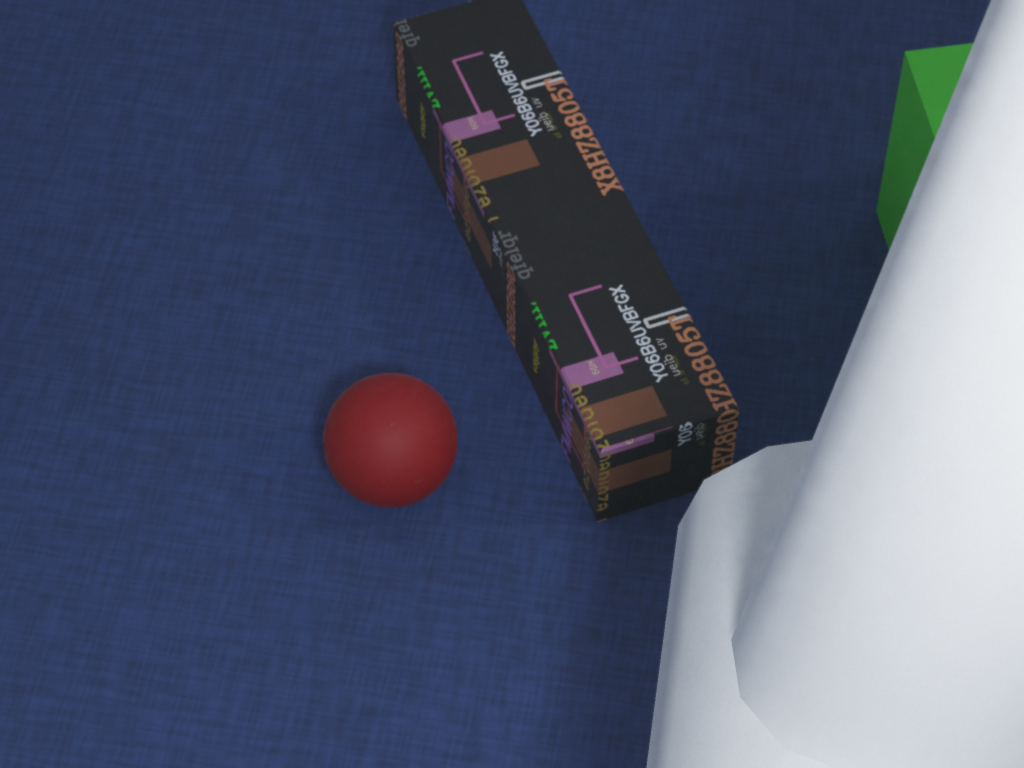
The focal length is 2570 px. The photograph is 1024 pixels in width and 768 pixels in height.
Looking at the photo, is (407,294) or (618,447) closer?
(618,447)

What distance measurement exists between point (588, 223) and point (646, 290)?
3.1cm

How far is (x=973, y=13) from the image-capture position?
89.0 centimetres

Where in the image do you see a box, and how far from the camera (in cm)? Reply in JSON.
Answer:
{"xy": [563, 257], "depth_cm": 77.7}

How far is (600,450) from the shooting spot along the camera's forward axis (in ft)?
2.415

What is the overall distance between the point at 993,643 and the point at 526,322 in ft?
1.156

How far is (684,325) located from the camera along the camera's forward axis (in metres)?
0.762

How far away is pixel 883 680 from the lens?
0.460 m

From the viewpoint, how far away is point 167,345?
0.805 m

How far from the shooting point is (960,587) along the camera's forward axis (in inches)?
16.85

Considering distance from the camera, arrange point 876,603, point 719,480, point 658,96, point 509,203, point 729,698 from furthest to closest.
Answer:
1. point 658,96
2. point 509,203
3. point 719,480
4. point 729,698
5. point 876,603

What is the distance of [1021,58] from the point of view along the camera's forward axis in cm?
35.3

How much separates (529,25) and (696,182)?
0.246ft

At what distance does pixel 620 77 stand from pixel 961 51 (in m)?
0.137

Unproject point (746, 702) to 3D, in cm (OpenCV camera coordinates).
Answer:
(4.6, 6.3, 50.6)

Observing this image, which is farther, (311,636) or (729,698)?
(311,636)

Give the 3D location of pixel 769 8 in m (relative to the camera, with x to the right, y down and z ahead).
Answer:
(0.089, -0.130, 0.891)

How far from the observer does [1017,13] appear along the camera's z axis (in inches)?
13.97
